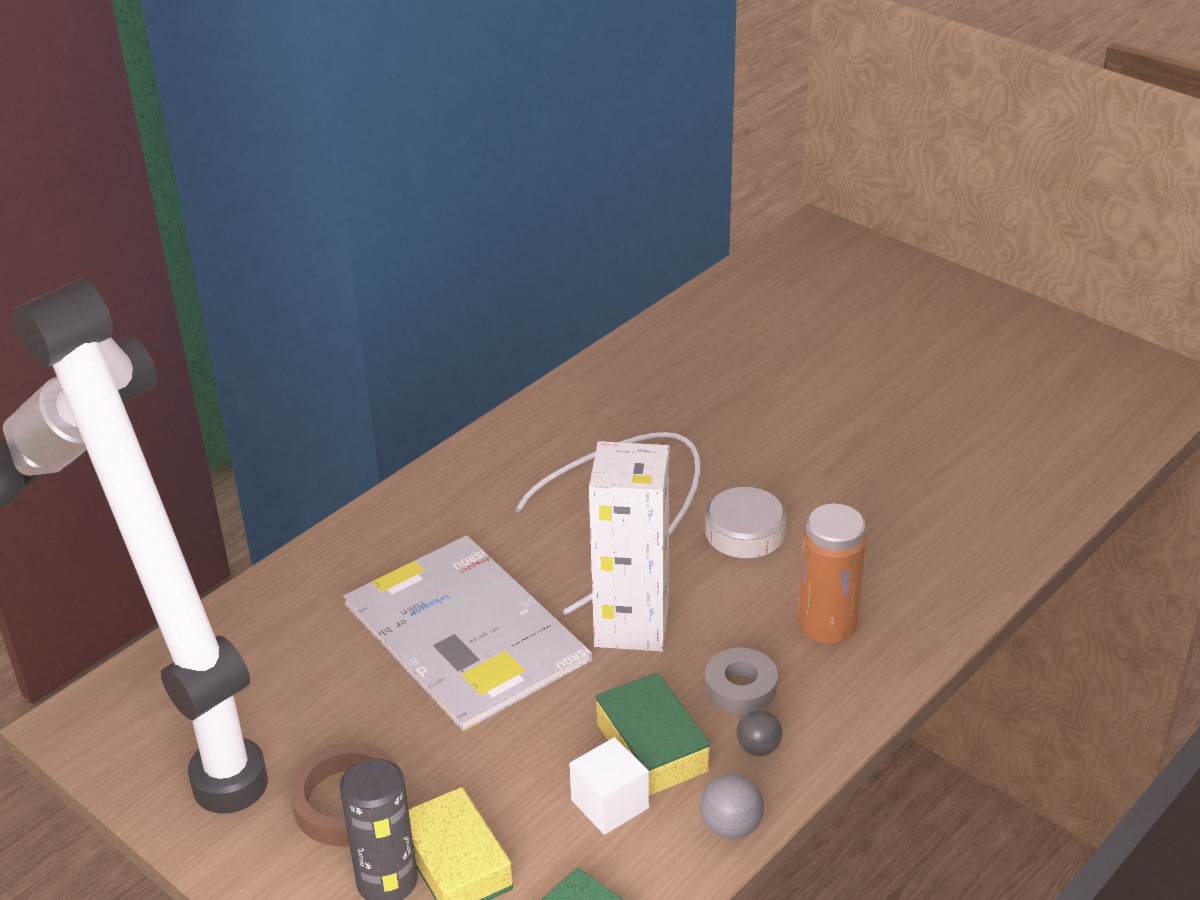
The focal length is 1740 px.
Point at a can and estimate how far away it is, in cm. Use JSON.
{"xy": [745, 522], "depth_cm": 182.1}
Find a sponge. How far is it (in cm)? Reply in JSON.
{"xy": [654, 730], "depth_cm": 158.8}
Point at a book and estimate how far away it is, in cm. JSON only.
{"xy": [466, 631], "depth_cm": 173.6}
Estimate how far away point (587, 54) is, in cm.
265.7
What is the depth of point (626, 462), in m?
1.63
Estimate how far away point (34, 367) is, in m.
2.63
